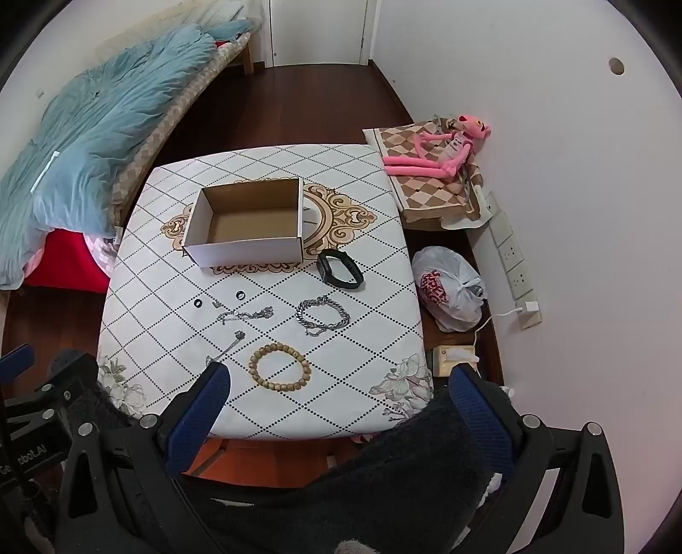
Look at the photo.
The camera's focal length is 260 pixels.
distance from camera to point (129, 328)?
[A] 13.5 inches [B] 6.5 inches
A
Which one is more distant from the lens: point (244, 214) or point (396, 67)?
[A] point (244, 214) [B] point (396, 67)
B
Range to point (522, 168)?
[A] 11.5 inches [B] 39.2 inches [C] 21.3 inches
C
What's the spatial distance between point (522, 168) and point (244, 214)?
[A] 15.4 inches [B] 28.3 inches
B
